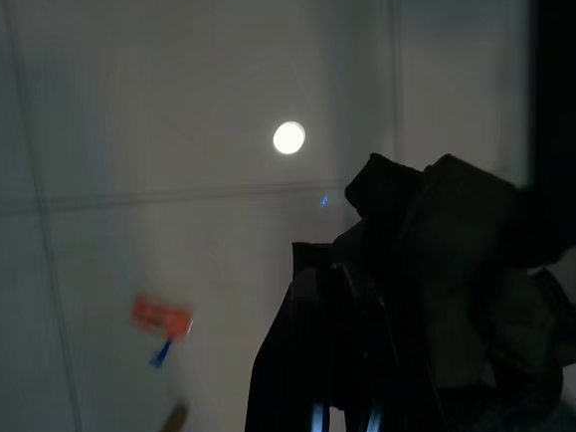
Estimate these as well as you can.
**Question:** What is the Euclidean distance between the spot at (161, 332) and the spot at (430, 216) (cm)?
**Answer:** approximately 64.9 centimetres

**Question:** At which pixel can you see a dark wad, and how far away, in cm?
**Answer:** (447, 284), 11.1 centimetres

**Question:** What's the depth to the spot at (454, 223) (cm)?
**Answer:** approximately 11.5 centimetres

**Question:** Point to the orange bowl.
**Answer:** not in frame

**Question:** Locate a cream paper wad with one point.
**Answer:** cream paper wad not found

